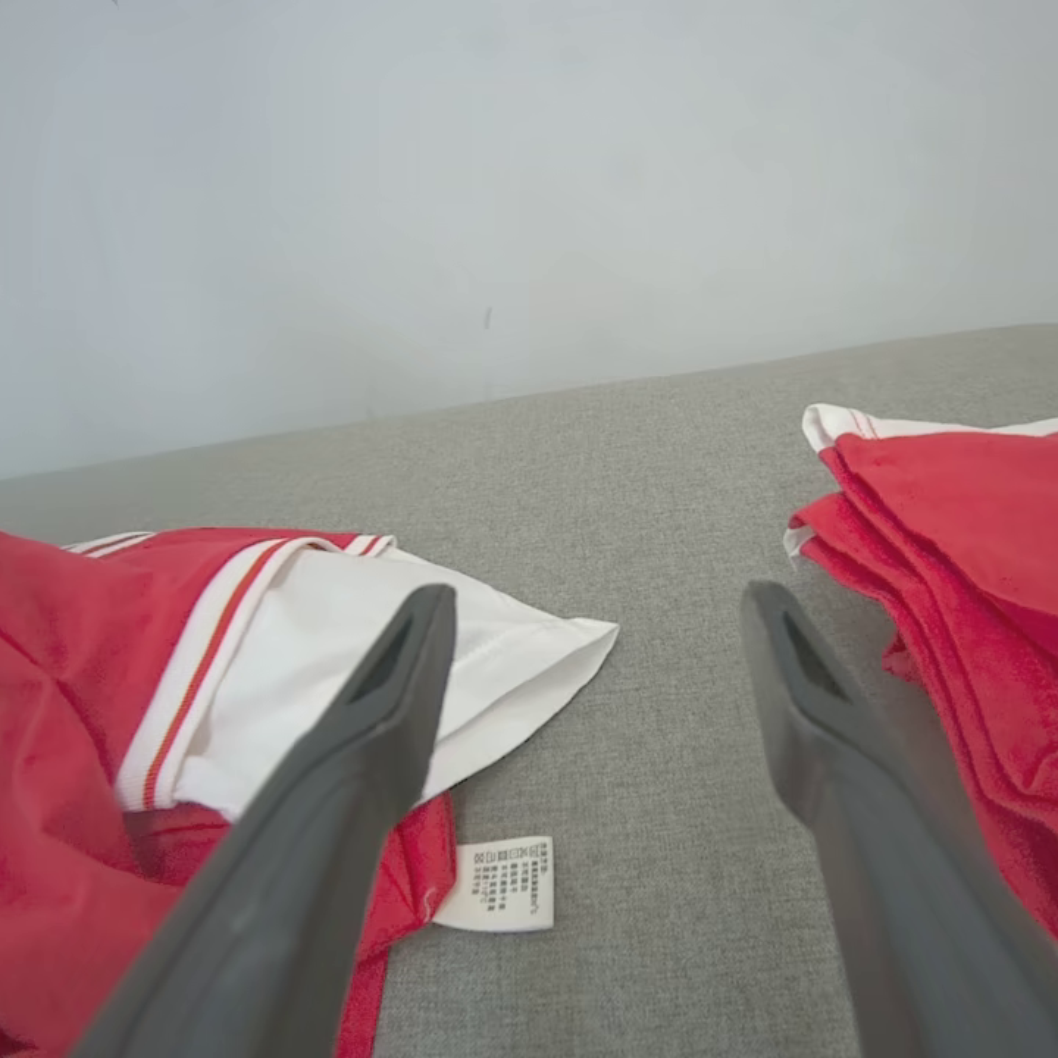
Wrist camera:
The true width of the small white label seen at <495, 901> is 2.6 centimeters.
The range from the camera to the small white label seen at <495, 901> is 18.5 centimeters.
